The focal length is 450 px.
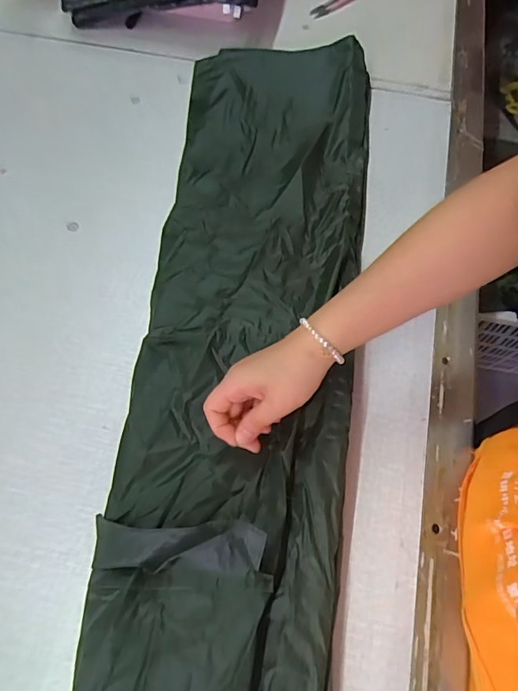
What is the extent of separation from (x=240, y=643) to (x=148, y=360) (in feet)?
0.86

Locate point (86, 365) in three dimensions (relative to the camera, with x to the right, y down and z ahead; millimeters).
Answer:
(-186, 22, 506)

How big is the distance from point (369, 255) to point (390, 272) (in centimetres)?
21.9

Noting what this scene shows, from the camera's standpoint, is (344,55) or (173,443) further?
(344,55)

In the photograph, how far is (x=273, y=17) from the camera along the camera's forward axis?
0.75 meters

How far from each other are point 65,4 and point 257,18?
11.60 inches

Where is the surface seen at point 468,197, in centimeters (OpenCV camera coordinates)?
(15.8, -11.2, 32.8)

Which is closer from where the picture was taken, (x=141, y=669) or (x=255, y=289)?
(x=141, y=669)

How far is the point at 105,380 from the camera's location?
1.632 ft

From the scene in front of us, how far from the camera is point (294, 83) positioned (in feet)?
2.17

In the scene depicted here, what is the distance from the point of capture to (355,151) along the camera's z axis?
607mm

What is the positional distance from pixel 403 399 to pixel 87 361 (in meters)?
0.35

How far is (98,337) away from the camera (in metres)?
0.52

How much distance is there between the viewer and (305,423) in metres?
0.42

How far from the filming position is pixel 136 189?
0.60 metres

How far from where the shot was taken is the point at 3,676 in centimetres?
38.6

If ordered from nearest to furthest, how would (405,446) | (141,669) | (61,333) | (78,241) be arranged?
(141,669) < (405,446) < (61,333) < (78,241)

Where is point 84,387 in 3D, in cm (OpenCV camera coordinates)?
(-18.4, 4.5, 49.4)

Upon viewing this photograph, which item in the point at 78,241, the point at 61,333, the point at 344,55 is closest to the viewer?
the point at 61,333

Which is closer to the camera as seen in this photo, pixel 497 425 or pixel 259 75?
pixel 497 425

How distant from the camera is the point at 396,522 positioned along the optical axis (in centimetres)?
41.8

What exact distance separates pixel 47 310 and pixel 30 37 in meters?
0.54

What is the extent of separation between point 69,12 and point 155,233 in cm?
45.1
